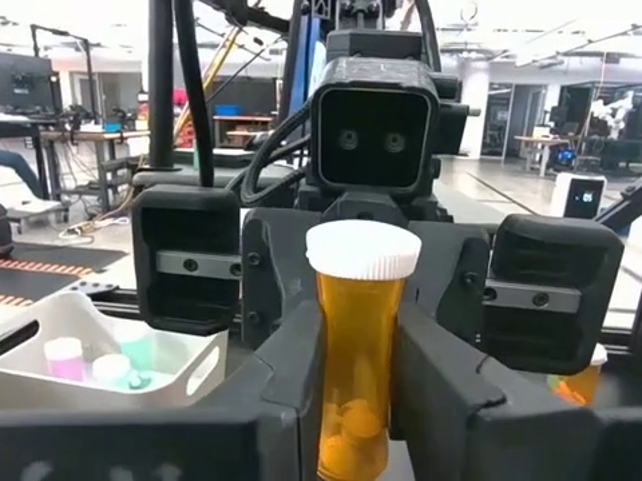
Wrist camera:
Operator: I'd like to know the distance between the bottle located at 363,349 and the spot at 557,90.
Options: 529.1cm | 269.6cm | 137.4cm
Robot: 529.1cm
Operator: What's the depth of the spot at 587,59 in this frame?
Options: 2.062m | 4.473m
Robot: 4.473m
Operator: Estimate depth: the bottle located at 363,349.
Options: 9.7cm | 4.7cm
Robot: 9.7cm
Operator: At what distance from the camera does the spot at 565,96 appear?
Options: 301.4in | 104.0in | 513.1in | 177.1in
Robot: 177.1in
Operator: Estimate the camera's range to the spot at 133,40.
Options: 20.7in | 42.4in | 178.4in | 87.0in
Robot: 178.4in
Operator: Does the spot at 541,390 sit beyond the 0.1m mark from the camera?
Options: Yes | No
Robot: No
